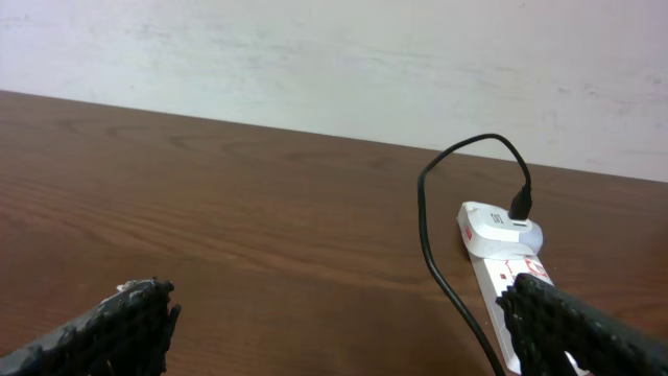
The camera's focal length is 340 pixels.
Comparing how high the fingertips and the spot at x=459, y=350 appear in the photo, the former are higher.
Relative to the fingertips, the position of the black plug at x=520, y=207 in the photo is higher.
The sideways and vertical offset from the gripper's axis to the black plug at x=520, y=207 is 19 cm to the right and 9 cm down.
